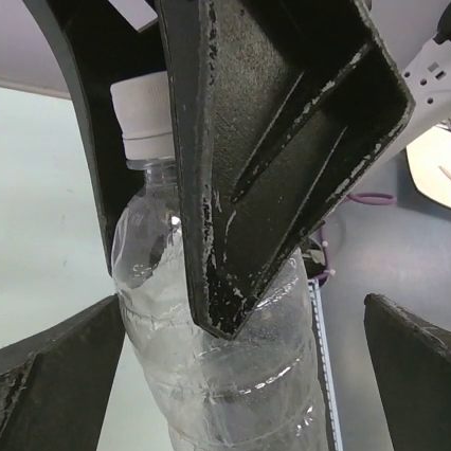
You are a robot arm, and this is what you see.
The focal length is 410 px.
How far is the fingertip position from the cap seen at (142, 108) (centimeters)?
7.6 cm
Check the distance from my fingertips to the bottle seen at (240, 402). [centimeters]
3.6 cm
